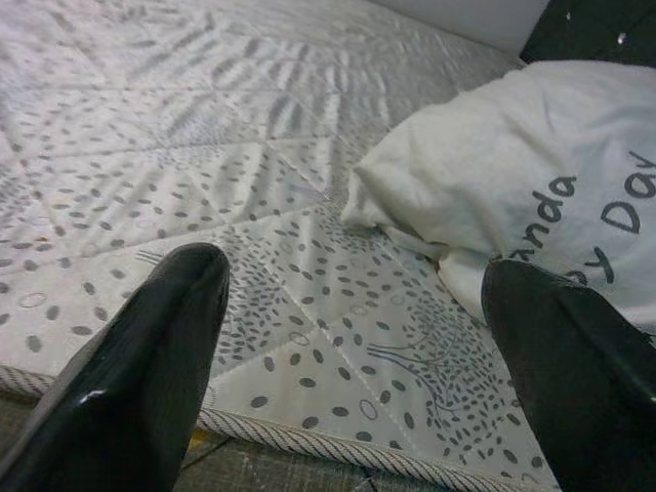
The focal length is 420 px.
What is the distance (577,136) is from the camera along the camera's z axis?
0.894 ft

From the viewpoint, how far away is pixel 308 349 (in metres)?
0.236

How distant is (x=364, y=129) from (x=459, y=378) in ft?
1.100

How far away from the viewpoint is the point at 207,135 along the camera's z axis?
375 mm

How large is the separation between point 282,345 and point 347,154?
260mm

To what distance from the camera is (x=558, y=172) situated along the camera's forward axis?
264mm

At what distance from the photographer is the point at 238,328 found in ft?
0.760

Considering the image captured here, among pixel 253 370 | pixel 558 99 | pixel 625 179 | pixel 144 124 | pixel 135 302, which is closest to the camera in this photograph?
pixel 135 302

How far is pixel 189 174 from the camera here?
32.2 cm

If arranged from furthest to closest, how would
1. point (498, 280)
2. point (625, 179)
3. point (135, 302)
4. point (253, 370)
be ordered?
1. point (625, 179)
2. point (253, 370)
3. point (498, 280)
4. point (135, 302)

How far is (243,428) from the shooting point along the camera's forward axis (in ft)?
0.628

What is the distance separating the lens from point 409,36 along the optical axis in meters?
1.017

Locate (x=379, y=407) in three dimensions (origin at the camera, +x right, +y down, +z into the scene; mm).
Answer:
(25, 87, 224)

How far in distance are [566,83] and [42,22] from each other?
0.520m

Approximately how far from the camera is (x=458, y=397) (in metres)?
0.246

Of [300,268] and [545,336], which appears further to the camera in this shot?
[300,268]

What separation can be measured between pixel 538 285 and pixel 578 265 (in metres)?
0.209

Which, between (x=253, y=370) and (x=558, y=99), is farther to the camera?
(x=558, y=99)

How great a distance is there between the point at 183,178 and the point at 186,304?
26.7 centimetres

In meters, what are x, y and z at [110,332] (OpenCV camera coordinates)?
(-0.034, 0.013, 0.064)

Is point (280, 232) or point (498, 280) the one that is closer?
point (498, 280)

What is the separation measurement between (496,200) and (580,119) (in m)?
0.084

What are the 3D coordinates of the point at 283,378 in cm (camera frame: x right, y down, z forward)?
(-2.6, 7.0, 21.8)
